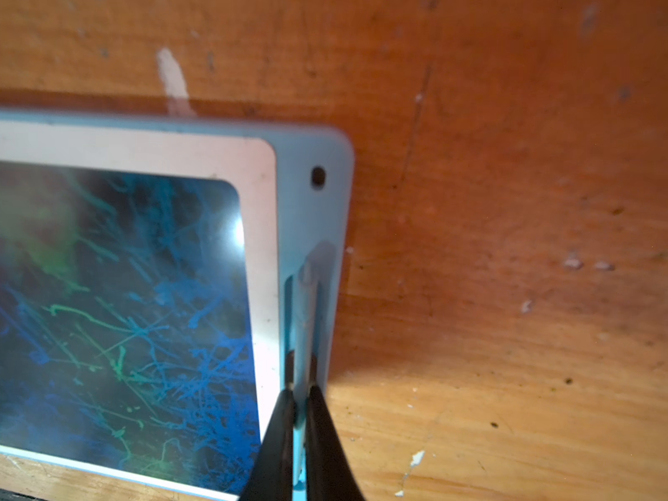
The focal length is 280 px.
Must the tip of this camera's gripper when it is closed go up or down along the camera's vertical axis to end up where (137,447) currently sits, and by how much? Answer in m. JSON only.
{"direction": "down", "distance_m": 0.043}

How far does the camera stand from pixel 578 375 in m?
0.091

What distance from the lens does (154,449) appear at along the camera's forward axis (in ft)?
0.432

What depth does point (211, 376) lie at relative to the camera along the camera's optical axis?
97 mm

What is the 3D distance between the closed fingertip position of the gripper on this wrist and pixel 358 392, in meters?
0.020

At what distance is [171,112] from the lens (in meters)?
0.056

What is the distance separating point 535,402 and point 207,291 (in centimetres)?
10.9

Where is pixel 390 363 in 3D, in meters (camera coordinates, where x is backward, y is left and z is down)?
(-0.093, -0.018, 0.034)

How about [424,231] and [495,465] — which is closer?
[424,231]

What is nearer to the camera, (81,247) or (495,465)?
(81,247)

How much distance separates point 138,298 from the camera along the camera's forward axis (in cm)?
7.9

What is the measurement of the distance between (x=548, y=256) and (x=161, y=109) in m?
0.092

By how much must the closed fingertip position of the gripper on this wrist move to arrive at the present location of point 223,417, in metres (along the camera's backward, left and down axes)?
(-0.015, 0.035, 0.014)

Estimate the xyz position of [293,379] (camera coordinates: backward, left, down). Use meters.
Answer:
(-0.091, 0.014, 0.039)

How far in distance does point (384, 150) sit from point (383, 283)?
0.107ft

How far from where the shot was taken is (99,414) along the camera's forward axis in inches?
4.60

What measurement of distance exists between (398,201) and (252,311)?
5.0 cm

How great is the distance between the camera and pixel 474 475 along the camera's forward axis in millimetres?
126

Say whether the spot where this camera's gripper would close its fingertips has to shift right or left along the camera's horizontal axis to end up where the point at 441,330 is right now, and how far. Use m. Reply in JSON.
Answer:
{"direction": "right", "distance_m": 0.041}

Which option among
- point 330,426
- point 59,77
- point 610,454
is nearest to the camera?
point 59,77

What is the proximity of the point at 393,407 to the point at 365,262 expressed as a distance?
2.37 inches

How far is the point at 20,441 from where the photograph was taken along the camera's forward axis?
140mm

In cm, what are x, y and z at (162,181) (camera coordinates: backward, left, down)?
(-6.0, 3.9, -1.5)

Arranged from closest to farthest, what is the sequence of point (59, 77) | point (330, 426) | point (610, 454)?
point (59, 77)
point (330, 426)
point (610, 454)

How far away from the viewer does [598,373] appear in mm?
91

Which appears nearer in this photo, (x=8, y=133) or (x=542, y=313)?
(x=8, y=133)

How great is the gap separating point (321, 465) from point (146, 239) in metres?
0.067
